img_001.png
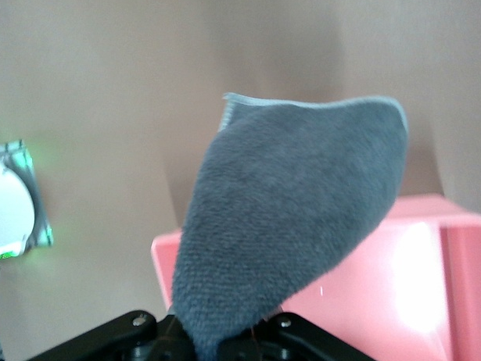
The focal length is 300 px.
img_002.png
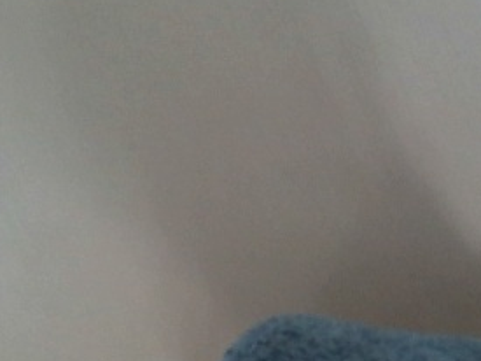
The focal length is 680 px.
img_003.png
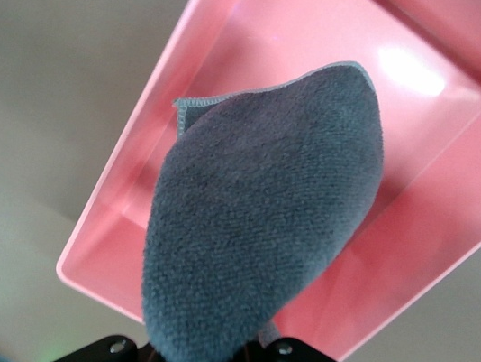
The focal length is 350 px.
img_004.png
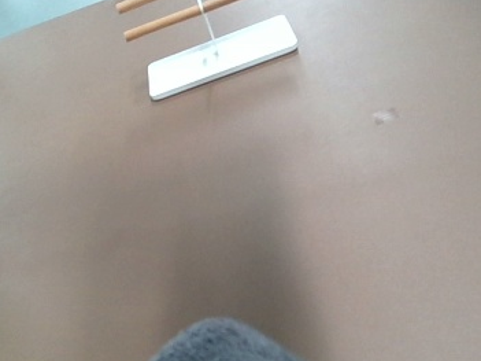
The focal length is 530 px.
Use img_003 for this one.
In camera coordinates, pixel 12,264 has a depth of 16.2 inches.
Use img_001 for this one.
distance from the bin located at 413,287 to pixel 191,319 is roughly 13.8 inches
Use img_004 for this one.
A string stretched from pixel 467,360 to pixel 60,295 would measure 16.6 inches.
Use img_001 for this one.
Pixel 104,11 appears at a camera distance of 16.3 inches.
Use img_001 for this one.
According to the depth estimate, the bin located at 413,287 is 14.1 inches from the camera.
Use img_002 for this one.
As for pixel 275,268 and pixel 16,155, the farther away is pixel 16,155.
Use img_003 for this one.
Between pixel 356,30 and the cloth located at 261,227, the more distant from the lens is pixel 356,30.
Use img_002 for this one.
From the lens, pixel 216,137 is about 8.4 inches away.
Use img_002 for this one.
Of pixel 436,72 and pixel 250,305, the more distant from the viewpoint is pixel 250,305.
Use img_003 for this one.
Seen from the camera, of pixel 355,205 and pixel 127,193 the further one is pixel 127,193.
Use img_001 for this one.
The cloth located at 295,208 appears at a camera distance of 4.8 inches.
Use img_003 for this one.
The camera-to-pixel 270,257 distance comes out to 4.5 inches.
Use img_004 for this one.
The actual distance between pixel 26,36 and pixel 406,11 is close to 32.4 inches.
